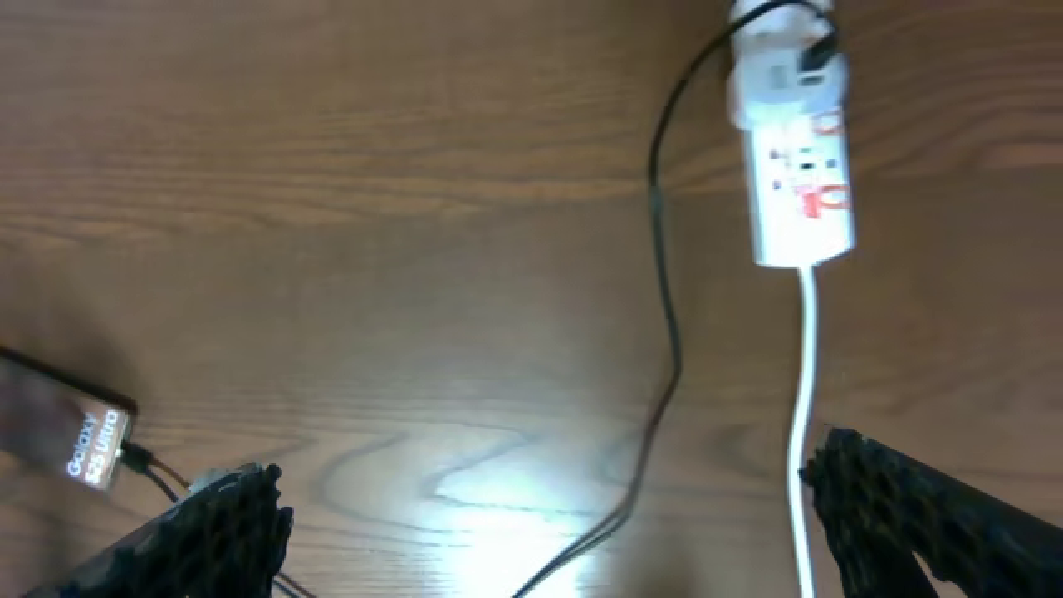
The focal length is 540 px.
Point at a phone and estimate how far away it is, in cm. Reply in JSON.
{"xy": [68, 417], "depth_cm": 47.4}
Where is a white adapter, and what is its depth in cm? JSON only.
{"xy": [788, 117], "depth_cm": 36.9}
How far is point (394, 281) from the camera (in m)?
0.45
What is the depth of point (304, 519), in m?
0.45
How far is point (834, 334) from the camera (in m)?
0.41
